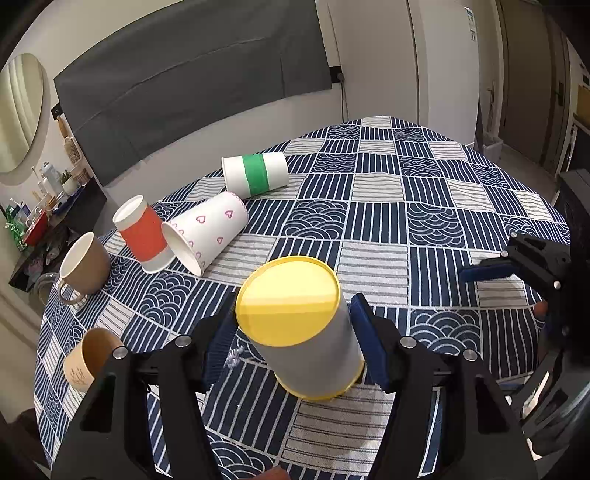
What's the depth to the heart-print cup at 206,231?
8.9 inches.
What's the depth to the green-banded cup at 256,175?
12.0 inches.
What's the depth to the orange-banded cup at 142,235?
9.4 inches.
What's the depth to point 409,305?
7.1 inches.
What's the depth to point 372,360?
3.1 inches.
